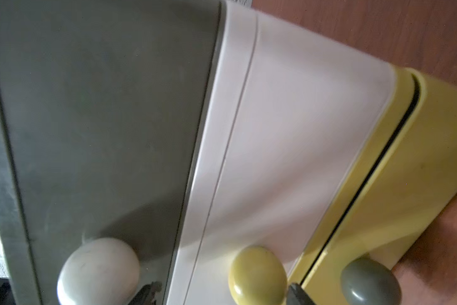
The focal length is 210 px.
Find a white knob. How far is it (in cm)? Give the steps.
Position in the image: (97, 279)
Edge pixels: (69, 256), (127, 304)
Span in the image = sqrt((127 - 69)^2 + (304 - 256)^2) = 75 px
True span: about 2.6 cm
Distance from the camera = focal length * true span / span in the image = 210 * 2.6 / 75 = 7.3 cm
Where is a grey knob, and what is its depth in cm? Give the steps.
Position in the image: (370, 287)
Edge pixels: (349, 304), (392, 273)
Span in the image = sqrt((392 - 349)^2 + (304 - 273)^2) = 53 px
True span: about 2.7 cm
Distance from the camera = focal length * true span / span in the image = 210 * 2.7 / 53 = 10.7 cm
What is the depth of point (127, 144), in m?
0.068
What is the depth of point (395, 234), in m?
0.114
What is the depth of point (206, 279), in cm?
10.2
